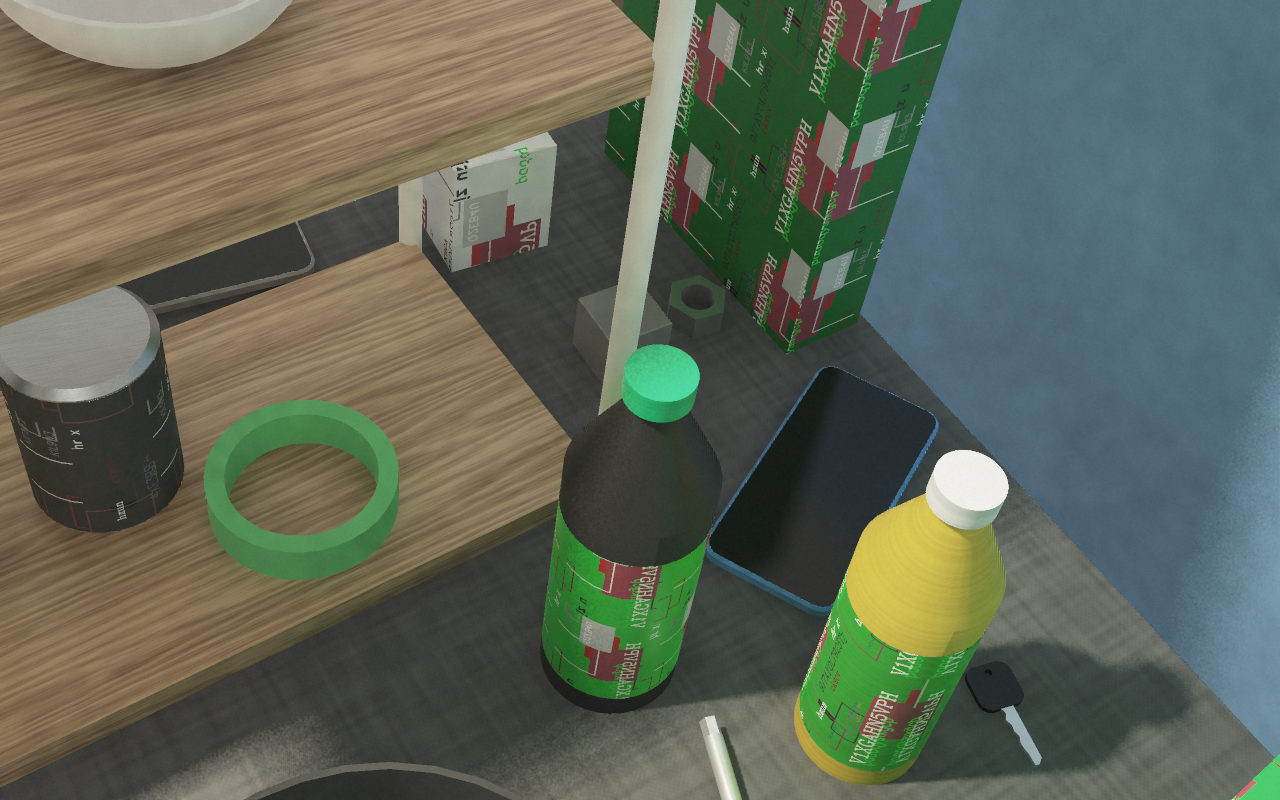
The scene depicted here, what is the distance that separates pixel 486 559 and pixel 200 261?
0.26 m

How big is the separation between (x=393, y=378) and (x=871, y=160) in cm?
28.5

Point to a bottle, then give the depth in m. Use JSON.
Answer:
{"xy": [630, 539], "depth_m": 0.648}

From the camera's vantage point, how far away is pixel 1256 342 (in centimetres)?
101.1

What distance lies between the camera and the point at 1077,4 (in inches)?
40.79

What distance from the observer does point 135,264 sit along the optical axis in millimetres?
530

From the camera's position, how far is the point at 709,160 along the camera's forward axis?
0.92 metres

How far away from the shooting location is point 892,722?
2.310ft

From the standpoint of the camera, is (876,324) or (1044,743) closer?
(1044,743)

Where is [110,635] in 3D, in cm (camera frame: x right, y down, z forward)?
(-25.1, 11.1, 73.9)

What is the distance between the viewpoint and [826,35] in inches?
30.74

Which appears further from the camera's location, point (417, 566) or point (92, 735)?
point (417, 566)

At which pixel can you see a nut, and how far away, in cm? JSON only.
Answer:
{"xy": [698, 296], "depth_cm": 93.9}

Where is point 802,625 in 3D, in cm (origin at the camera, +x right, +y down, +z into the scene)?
(8.4, 11.6, 80.6)

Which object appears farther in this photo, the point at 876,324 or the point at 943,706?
the point at 876,324

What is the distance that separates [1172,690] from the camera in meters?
0.81

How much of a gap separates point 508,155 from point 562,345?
0.11 meters

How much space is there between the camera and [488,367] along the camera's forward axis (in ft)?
2.86

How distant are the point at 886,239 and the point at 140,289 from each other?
0.65 meters
